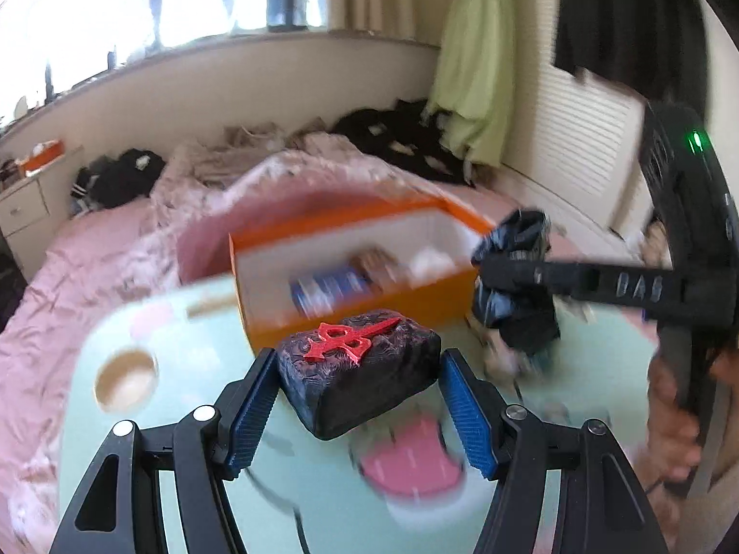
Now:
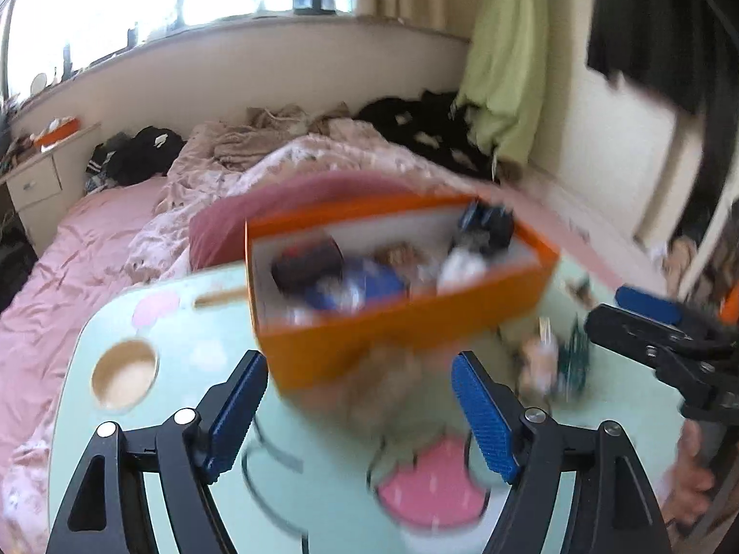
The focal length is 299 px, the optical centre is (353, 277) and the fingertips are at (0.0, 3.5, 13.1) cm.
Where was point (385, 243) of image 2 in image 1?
[359, 249]
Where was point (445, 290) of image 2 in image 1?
[416, 286]
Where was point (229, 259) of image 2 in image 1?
[216, 272]
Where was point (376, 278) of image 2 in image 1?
[351, 280]
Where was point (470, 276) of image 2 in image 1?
[438, 272]
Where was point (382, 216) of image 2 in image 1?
[353, 223]
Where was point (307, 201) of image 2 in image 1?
[286, 214]
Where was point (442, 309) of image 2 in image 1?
[413, 303]
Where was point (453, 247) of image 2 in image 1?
[422, 248]
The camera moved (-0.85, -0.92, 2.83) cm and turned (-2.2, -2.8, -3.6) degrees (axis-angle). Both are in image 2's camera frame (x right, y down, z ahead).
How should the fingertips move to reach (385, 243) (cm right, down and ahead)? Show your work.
Match in image 1: (359, 249)
Lens distortion: small
Without the rotation = (359, 249) rotated by (2.2, 2.8, 3.6) degrees = (376, 238)
Shift in x = 376 - 385 = -9 px, too small to triangulate
Estimated depth ≈ 30.2 cm
Right of the camera = (x - centre x) * depth / focal length = (385 - 353) * 30.2 / 299 = 3.2 cm
Down from the camera = (y - centre y) * depth / focal length = (243 - 277) * 30.2 / 299 = -3.4 cm
From the fingertips = (right, down, depth) - fingertips = (3.2, -3.4, 30.2) - (0.0, 3.5, 13.1) = (3.2, -6.9, 17.1) cm
If I closed now, would that point be between the fingertips? no
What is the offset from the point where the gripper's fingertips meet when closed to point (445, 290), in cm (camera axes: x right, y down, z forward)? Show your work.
Match in image 1: (416, 286)
Lens distortion: too large to triangulate
Estimated depth ≈ 17.7 cm
Right of the camera ≈ 5.7 cm
Down from the camera ≈ 0.8 cm
From the fingertips = (right, down, depth) - fingertips = (5.7, 0.8, 17.7) - (0.0, 3.5, 13.1) = (5.7, -2.7, 4.6) cm
If I closed now, would that point be between the fingertips? no
